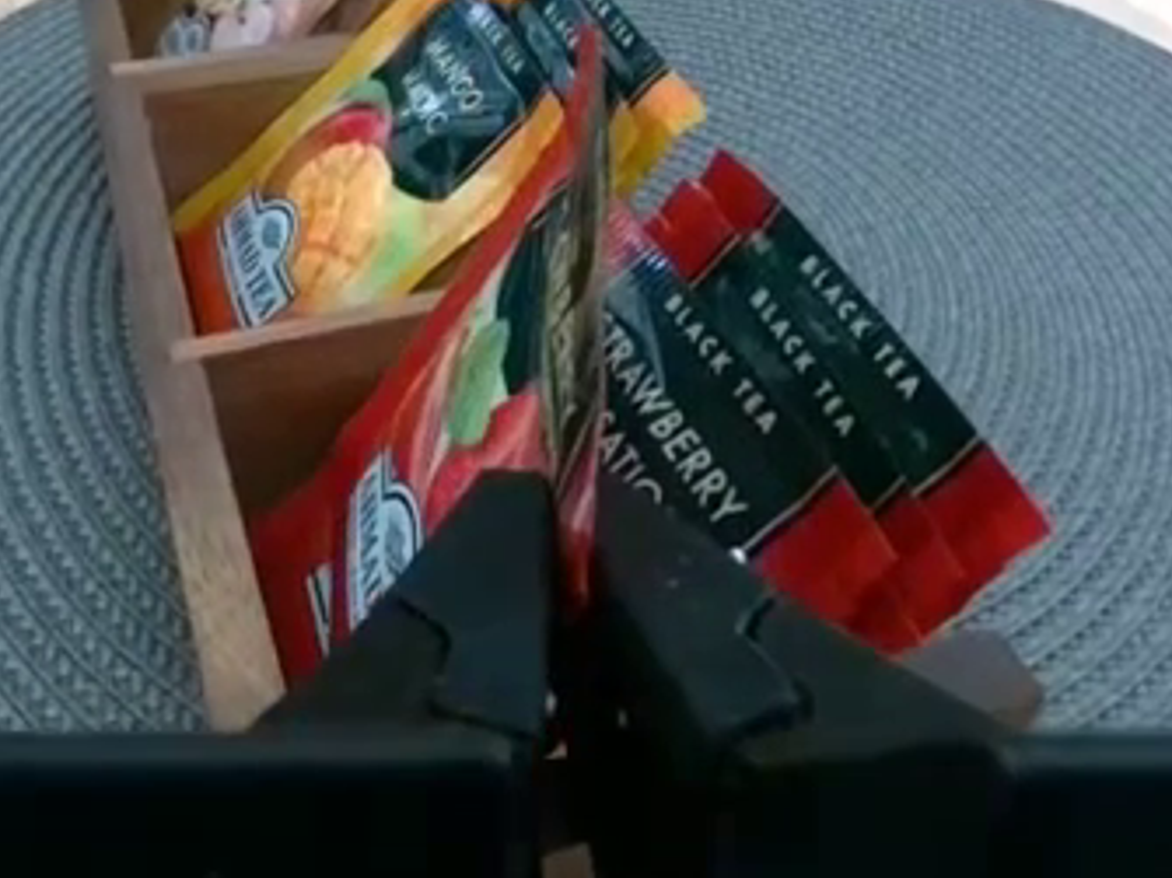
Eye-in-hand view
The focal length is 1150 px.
**Between the dark label seen at (463, 75) and the tray seen at (253, 390), what's closest to the camera?**
tray

**What's the camera's distance to the red strawberry tea packet seen at (991, 522)? I need it in inches. Number only.**
5.3

**Does the dark label seen at (463, 75) measure less than 0.7 in from side to side? Return a boolean.**
false

